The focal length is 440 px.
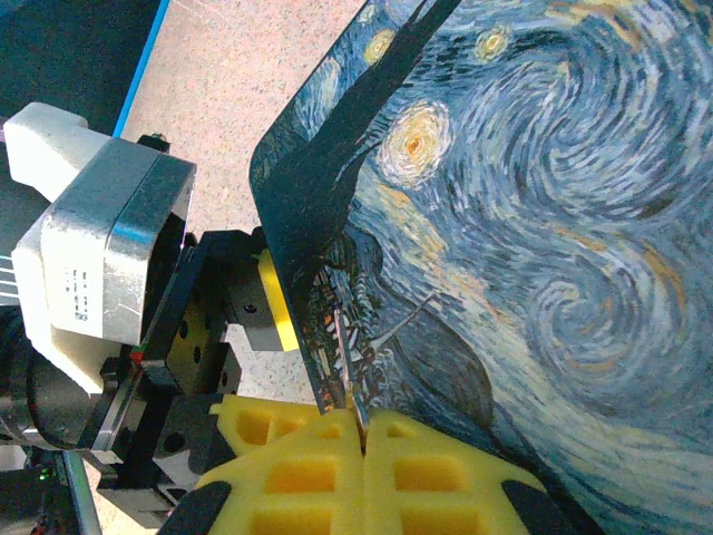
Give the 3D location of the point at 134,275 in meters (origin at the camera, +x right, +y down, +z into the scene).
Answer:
(-0.055, 0.001, 0.107)

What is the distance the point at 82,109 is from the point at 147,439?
0.617 meters

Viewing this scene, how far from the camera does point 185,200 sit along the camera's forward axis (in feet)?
0.410

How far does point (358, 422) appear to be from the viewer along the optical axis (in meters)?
0.083

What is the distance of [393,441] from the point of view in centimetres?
7.6

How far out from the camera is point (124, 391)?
0.140 m

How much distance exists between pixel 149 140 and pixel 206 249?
55 millimetres

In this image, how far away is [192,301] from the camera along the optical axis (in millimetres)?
161

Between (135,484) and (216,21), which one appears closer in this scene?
(135,484)

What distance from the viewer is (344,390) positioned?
11.2 cm

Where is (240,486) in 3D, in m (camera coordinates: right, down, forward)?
(-0.017, 0.031, 0.063)

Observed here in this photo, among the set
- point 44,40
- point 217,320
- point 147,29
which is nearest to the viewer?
point 217,320

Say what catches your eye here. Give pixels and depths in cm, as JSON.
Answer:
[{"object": "key", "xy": [349, 361], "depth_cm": 11.4}]

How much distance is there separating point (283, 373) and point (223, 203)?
0.156 m

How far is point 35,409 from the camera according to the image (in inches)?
6.03

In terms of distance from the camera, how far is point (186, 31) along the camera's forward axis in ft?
1.591

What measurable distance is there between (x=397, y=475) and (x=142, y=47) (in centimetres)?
71.8

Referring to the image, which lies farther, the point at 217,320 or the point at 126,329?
the point at 217,320
